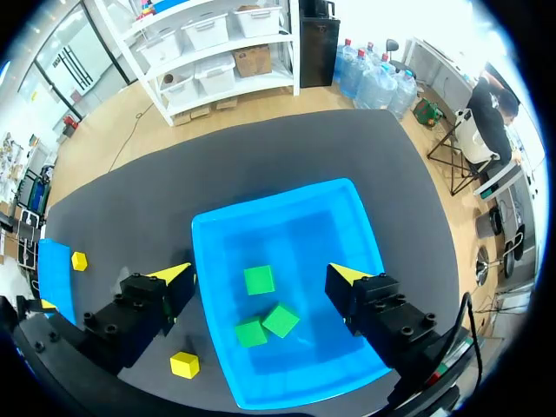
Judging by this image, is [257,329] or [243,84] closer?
[257,329]

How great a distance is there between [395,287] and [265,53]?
1.545 metres

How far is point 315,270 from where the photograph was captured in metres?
0.207

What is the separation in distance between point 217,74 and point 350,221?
1.336 metres

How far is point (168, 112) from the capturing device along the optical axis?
47.82 inches

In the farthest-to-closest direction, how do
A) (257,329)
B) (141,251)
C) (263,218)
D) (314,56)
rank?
(314,56)
(141,251)
(263,218)
(257,329)

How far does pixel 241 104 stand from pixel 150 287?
153.9 cm

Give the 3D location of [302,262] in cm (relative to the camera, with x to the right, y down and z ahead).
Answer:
(4.3, 7.2, 21.2)

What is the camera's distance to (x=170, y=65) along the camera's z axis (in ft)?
2.756

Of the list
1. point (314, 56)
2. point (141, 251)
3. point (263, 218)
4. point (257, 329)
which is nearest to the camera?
point (257, 329)

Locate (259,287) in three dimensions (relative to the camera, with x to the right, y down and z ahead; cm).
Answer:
(-0.8, 8.8, 17.6)

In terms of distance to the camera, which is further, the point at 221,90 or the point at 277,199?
the point at 221,90

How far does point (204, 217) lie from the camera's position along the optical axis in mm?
172

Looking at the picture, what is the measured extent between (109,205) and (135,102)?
235.6 centimetres

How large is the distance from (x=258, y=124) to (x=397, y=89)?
124.7 cm

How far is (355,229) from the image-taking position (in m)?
0.173

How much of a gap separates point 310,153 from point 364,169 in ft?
0.293

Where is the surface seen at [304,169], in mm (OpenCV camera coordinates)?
(54, -49, 262)

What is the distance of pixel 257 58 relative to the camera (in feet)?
3.575

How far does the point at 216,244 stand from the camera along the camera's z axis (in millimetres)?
217

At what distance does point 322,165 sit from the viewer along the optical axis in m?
0.262

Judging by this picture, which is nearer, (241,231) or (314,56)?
(241,231)

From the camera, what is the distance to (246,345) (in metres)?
0.157
